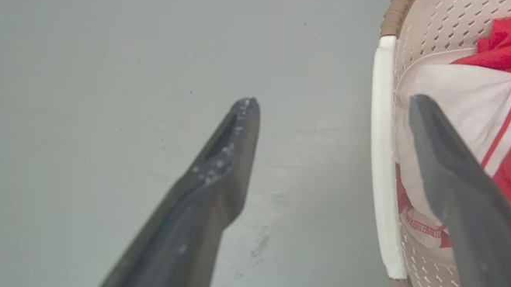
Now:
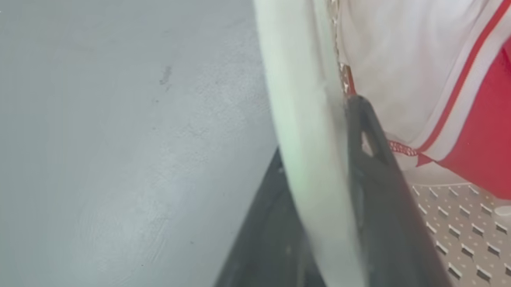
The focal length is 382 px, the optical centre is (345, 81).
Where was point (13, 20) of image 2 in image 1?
[124, 149]
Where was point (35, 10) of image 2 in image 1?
[148, 143]
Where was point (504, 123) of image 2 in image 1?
out of view
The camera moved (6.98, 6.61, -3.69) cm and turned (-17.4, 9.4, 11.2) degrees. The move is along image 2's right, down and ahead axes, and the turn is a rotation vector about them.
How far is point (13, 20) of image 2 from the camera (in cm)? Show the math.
Same point in image 1: (124, 149)
Lens distortion: too large to triangulate
Depth ≈ 36.9 cm
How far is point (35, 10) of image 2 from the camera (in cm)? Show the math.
Same point in image 1: (148, 143)
Lens distortion: too large to triangulate
Depth ≈ 37.0 cm
